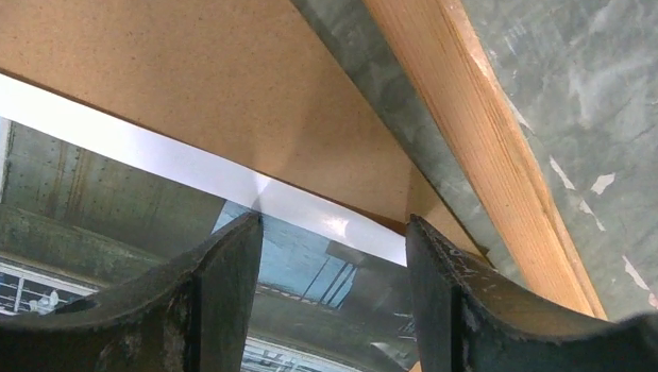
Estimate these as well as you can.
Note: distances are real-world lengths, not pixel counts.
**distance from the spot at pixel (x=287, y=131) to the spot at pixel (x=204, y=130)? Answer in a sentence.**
My estimate is 24 millimeters.

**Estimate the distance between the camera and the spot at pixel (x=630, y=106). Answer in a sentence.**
The camera is 133 millimeters from the spot at pixel (x=630, y=106).

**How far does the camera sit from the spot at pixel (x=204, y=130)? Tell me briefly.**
About 135 millimeters from the camera.

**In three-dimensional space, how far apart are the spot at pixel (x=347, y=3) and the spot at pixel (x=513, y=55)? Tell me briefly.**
About 49 millimeters.

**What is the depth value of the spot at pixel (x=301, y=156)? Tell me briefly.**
Roughly 139 millimeters from the viewpoint.

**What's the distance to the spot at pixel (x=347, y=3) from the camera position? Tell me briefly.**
Somewhere near 118 millimeters.

